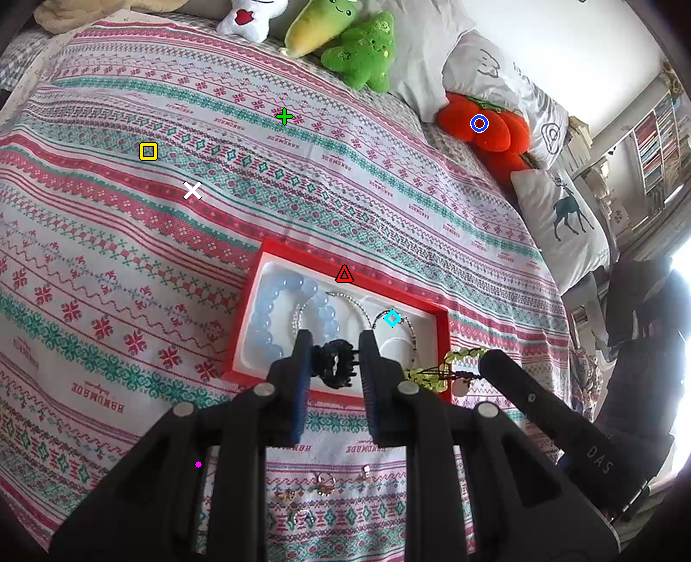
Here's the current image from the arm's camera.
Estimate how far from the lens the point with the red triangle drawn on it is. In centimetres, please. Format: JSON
{"estimate_cm": 20}
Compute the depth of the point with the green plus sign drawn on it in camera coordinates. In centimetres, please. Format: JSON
{"estimate_cm": 29}
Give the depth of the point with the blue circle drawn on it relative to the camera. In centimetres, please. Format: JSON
{"estimate_cm": 58}
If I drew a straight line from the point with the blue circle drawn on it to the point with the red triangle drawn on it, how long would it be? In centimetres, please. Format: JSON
{"estimate_cm": 69}
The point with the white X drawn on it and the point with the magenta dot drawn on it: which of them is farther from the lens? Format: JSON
{"estimate": "point with the white X drawn on it"}
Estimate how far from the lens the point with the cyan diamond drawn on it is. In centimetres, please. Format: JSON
{"estimate_cm": 22}
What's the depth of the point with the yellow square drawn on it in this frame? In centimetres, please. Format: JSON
{"estimate_cm": 18}
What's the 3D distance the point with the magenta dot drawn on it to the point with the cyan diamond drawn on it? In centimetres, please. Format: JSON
{"estimate_cm": 19}
